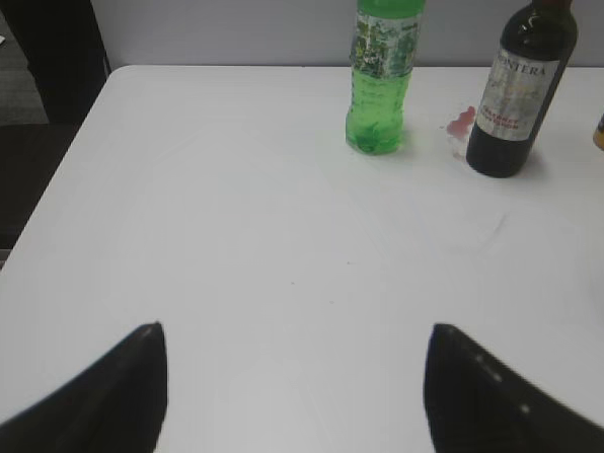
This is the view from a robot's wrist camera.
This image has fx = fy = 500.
Along the approach direction, how far is the light green plastic bottle at <383, 76> past the fingertips?

37.4 centimetres from the fingertips.

My fingers vs the red wine at <520, 90>: how far apart, left to right?

My estimate is 19.5 centimetres to the right.

State the lateral offset of the light green plastic bottle at <383, 76> with respect to the gripper tips.

Close to 8.5 centimetres to the right.

